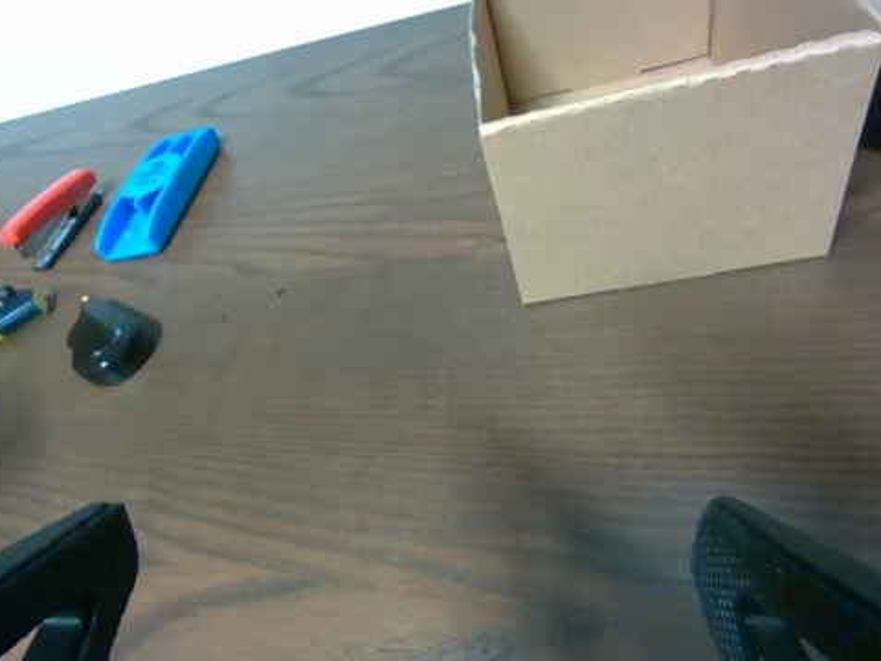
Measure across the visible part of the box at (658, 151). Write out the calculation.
Physical span ≈ 13.1 cm
Opposite edges: (485, 151), (854, 151)
Span in the image = 854 - 485 = 369 px
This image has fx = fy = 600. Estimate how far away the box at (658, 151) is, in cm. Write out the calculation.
Depth = focal length · physical span / span in the image = 600 · 13.1 / 369 = 21.3 cm
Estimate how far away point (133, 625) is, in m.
0.25
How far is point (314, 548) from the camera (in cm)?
24.4
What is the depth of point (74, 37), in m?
0.68
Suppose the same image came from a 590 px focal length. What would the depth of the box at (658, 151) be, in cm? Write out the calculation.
Depth = focal length · physical span / span in the image = 590 · 13.1 / 369 = 20.9 cm
